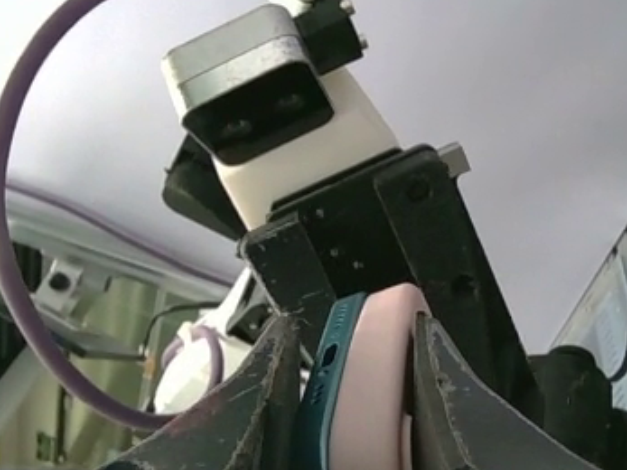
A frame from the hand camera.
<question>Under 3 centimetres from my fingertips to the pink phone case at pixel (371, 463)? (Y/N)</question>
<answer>N.</answer>
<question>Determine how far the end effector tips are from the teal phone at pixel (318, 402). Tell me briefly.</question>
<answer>Right now, the teal phone at pixel (318, 402) is 3.4 centimetres from the gripper tips.</answer>
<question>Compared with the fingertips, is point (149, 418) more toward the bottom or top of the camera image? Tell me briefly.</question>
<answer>Point (149, 418) is closer to the bottom edge than the fingertips.</answer>
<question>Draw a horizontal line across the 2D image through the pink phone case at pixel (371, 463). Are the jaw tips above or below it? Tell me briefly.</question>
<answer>The jaw tips appear above the pink phone case at pixel (371, 463) in the 2D image.</answer>
